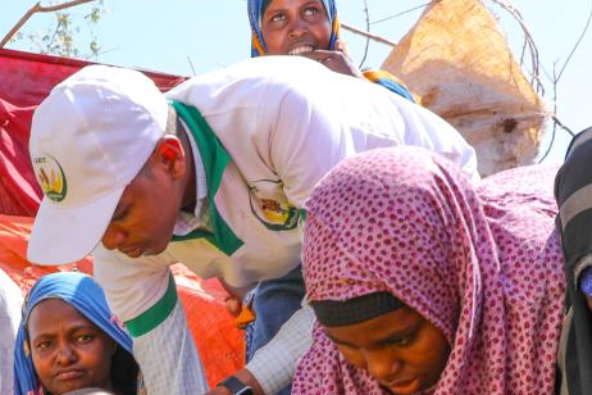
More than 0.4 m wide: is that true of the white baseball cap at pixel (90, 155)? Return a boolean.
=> False
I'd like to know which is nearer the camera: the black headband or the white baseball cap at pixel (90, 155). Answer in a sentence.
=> Between the black headband and the white baseball cap at pixel (90, 155), the one more in the foreground is the black headband.
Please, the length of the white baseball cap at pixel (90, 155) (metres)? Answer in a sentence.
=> Along its longest axis, the white baseball cap at pixel (90, 155) measures 0.32 m.
